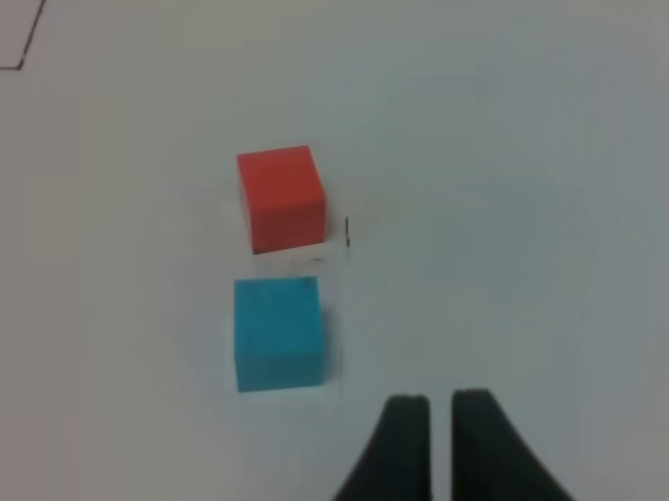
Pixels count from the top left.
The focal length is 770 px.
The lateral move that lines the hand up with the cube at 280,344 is 5.5cm to the left.
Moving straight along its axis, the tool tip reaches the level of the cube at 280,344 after 21.1cm.
